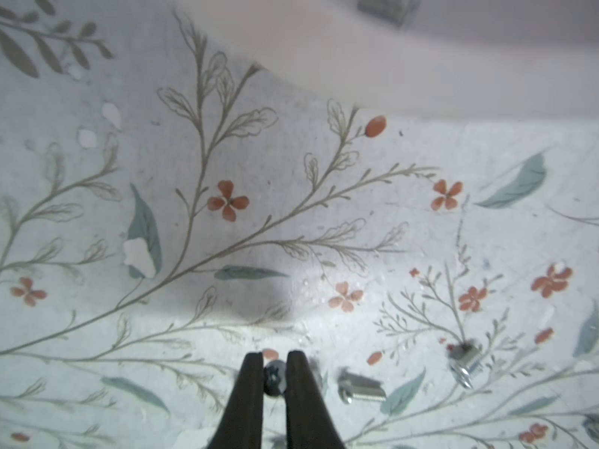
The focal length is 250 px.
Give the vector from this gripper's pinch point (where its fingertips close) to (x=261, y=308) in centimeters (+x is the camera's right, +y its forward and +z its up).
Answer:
(-0.9, 0.9, 1.7)

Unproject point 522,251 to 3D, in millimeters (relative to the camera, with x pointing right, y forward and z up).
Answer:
(89, 109, -10)

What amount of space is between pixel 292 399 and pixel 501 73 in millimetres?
113

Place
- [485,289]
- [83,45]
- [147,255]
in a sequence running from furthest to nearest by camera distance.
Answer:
[485,289] > [147,255] > [83,45]

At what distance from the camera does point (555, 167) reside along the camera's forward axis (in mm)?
99

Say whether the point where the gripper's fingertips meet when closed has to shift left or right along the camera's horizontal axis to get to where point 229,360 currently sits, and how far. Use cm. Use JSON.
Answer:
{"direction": "left", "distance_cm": 2.4}

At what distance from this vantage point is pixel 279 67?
0.258 feet

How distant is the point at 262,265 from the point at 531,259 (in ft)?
0.360

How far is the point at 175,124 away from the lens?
80 millimetres

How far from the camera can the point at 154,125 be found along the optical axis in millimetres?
80

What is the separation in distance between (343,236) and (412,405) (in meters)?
0.097

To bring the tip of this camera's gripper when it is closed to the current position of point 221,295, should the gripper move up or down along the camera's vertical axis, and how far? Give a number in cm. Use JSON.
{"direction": "up", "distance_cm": 2.3}

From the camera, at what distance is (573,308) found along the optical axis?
0.401ft

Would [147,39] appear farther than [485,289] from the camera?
No

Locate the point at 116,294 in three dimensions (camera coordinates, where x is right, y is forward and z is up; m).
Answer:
(-0.074, 0.097, -0.027)

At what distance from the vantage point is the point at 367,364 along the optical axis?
119mm

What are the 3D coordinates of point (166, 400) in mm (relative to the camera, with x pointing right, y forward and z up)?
(-64, 116, -79)

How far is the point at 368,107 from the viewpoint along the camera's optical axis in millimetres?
85

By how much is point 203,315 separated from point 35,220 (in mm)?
69

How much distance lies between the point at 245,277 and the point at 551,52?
0.123 meters

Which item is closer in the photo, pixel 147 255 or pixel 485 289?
pixel 147 255

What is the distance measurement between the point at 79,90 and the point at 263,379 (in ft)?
0.343

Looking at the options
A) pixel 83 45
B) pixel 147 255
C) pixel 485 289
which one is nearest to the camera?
pixel 83 45

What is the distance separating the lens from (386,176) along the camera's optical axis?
3.65 inches

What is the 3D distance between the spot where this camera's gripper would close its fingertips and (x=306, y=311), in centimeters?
2.2

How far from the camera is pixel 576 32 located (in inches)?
3.26
